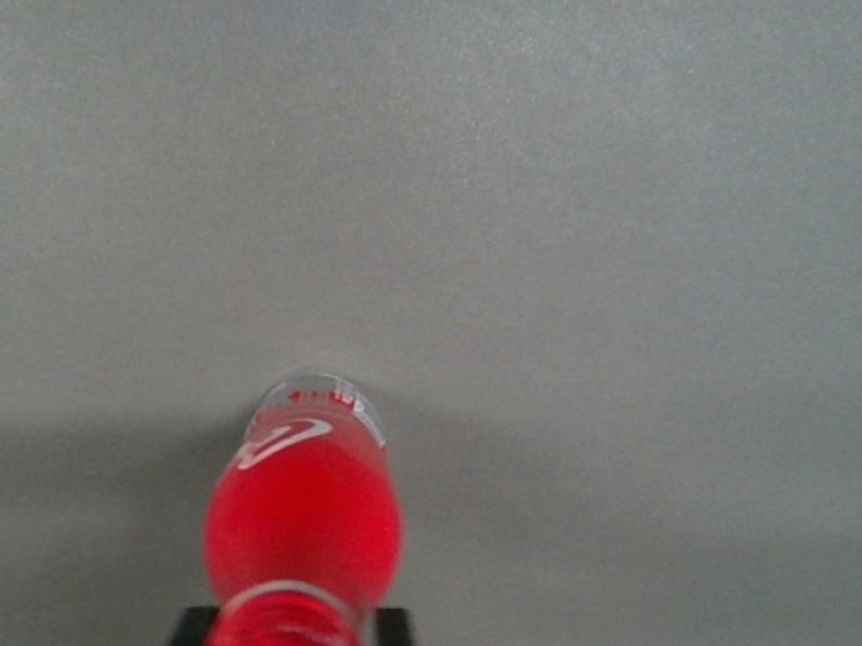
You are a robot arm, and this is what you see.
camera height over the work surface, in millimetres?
approximately 291 mm
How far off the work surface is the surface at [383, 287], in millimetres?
approximately 0 mm
